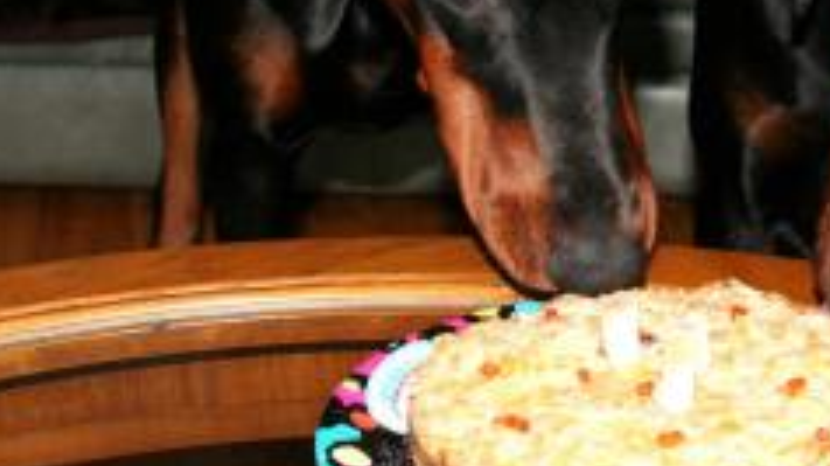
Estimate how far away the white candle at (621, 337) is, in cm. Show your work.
Opposite edges: (619, 303), (624, 365)
Physical size ≈ 2.8 cm
Size in the image = √((624 − 619)² + (365 − 303)²) = 62 px
Focal length ≈ 1930 px
Depth = focal length × physical size ÷ size in the image = 1930 × 2.8 ÷ 62 = 87.2 cm
